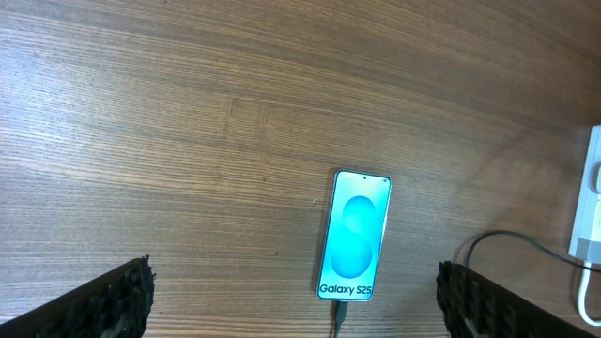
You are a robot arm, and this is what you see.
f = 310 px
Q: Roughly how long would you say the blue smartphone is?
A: About 5.7 inches.
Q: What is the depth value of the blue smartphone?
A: About 13.5 inches.
